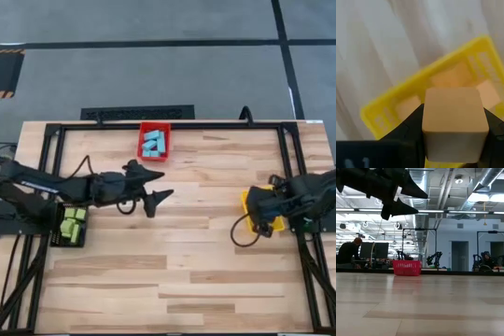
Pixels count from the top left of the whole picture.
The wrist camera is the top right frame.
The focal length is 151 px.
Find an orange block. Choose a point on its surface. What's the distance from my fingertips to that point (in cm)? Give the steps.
Where the fingertips would meet: at (445, 110), depth ≈ 10.9 cm
Orange block: at (454, 121), depth ≈ 6.9 cm
Forward = object depth - fingertip depth = 6.9 - 10.9 = -4.0 cm
Right of the fingertips ≈ 0.0 cm
Down from the fingertips ≈ -0.2 cm
Straight-line distance = sqrt(forward^2 + right^2 + down^2) = sqrt((-4.0)^2 + 0.0^2 + (-0.2)^2) = 4.0 cm
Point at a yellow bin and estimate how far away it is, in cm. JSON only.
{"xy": [384, 116], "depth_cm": 15.9}
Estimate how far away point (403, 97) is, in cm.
16.0
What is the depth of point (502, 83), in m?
0.17
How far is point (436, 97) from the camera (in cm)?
8.1
